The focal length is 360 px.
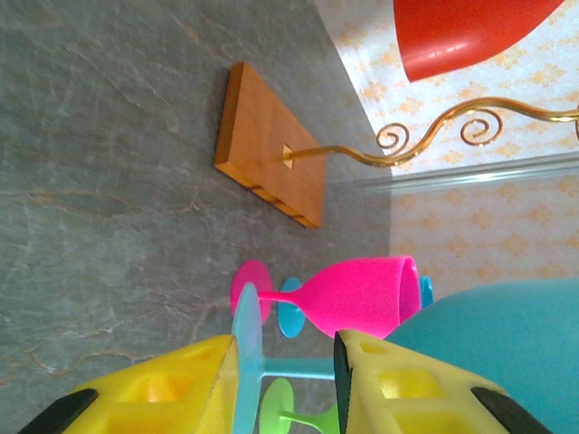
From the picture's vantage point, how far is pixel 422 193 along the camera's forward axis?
100.9 centimetres

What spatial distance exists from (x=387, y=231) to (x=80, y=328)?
0.792 meters

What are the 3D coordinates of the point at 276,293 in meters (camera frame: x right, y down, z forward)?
(-0.009, 0.078, 0.368)

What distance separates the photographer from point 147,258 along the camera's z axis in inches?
10.74

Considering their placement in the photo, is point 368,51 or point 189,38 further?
point 368,51

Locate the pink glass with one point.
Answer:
(353, 293)

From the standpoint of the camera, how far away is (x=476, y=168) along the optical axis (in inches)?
36.83

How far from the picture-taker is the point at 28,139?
206 millimetres

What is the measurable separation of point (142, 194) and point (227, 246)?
0.109 meters

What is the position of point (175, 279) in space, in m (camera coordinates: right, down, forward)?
(-0.091, 0.051, 0.294)

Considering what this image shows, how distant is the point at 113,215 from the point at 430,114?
0.752 meters

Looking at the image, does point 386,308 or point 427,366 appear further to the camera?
point 386,308

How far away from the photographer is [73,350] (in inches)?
8.63

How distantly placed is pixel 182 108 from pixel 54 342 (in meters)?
0.207

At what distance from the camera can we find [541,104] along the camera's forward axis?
73.0 centimetres

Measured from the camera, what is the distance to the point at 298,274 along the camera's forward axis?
48.0 centimetres

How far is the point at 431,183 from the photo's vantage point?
3.253 feet
